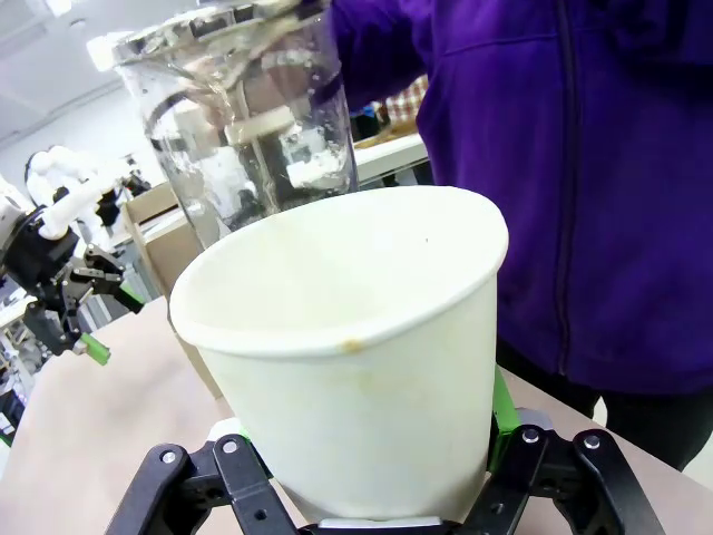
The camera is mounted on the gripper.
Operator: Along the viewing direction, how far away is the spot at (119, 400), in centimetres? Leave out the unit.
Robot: 45.8
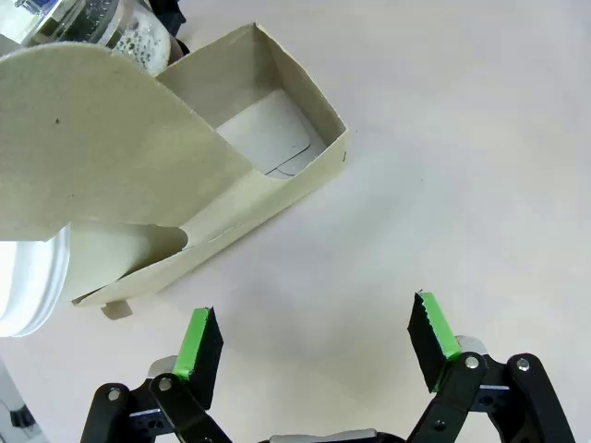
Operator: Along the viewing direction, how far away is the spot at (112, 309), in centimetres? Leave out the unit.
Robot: 25.9
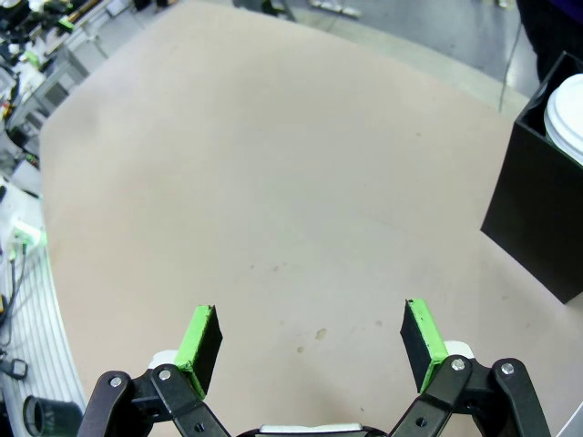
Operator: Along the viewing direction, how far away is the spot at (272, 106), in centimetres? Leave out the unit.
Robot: 43.3
